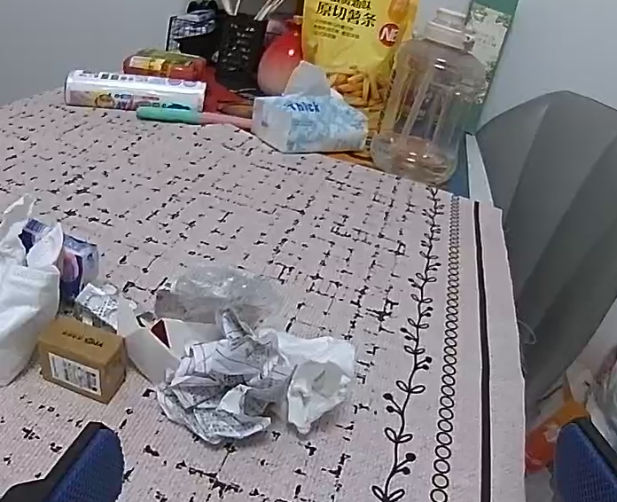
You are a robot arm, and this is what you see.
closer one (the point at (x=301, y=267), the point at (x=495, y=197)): the point at (x=301, y=267)
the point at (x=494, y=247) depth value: 594 millimeters
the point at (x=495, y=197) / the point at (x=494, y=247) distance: 482 millimeters
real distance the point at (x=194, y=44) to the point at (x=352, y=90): 414 millimeters
